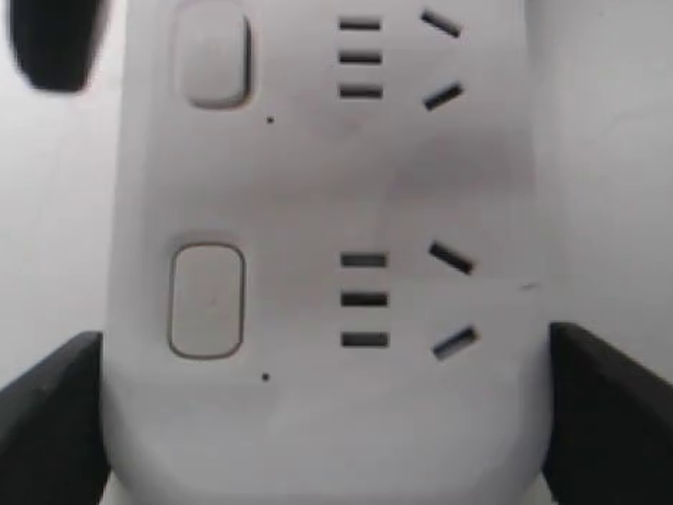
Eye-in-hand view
[INFO] the strip seen at (322, 194) observed depth (m): 0.106
[INFO] camera proximity the surface at (586, 132) vs the surface at (535, 224): surface at (535, 224)
[INFO] distance camera to the surface at (293, 279) (m): 0.103
[INFO] the surface at (586, 132) to the strip seen at (322, 194) straight line (m): 0.074
[INFO] measured depth of the surface at (521, 274) (m): 0.107
